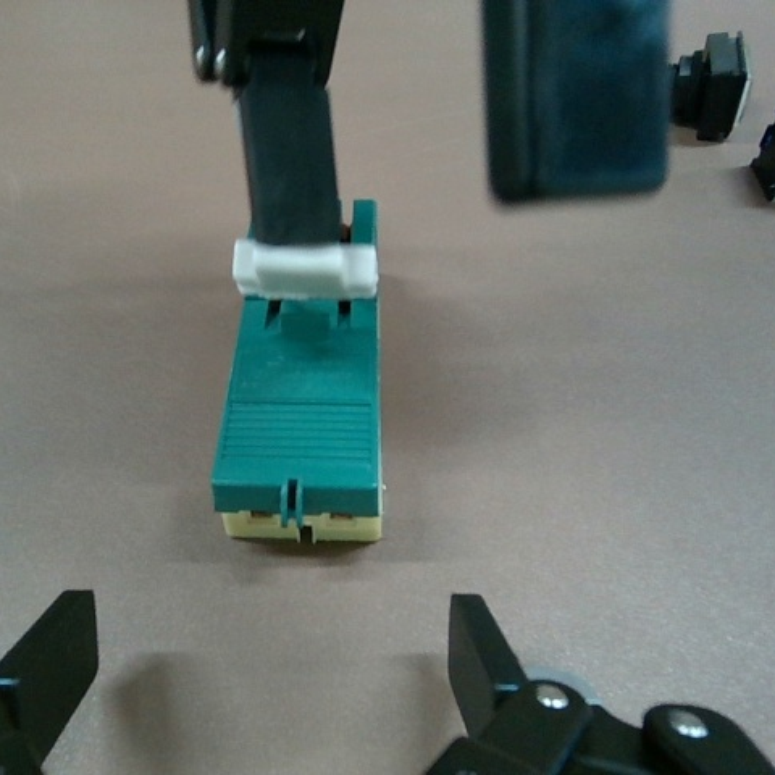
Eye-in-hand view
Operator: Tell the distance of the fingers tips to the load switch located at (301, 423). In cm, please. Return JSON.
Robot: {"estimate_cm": 5.5}
